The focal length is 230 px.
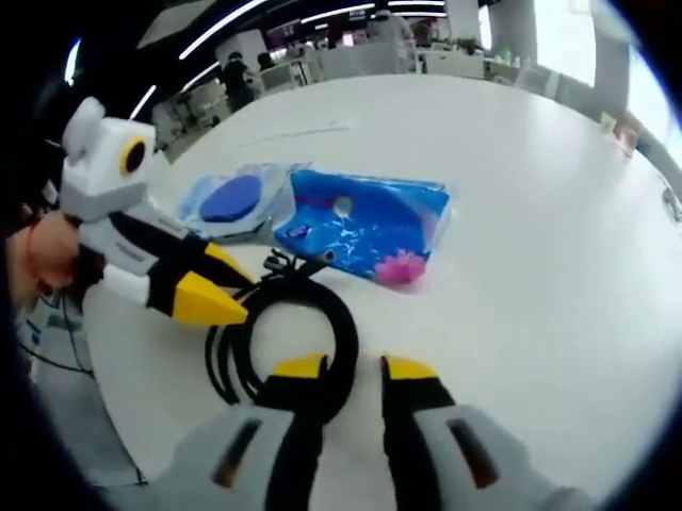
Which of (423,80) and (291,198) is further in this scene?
(423,80)

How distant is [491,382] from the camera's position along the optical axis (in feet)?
0.329

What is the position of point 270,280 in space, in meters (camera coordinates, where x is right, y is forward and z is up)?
(-0.061, 0.160, -0.017)

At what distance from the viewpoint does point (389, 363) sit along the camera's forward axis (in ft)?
0.320

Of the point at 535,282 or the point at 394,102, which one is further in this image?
the point at 394,102

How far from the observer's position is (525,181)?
0.614 ft

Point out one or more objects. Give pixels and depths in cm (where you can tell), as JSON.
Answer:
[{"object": "white counter", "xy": [554, 192]}, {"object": "blue patterned packet", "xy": [368, 224], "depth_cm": 17.5}]

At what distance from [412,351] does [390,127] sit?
0.318m

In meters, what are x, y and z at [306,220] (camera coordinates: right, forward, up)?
(-0.038, 0.186, 0.032)

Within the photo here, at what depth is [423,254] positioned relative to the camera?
0.472ft

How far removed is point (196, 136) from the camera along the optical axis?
3.664 m

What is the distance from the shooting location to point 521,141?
0.783ft

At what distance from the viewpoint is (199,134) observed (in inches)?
144.54

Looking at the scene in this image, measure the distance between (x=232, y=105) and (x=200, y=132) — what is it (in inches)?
84.45

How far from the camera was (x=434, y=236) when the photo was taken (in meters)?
0.148

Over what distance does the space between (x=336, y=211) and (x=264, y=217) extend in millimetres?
66

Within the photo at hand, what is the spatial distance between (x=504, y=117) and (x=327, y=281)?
45.1 centimetres

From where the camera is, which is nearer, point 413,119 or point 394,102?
point 413,119
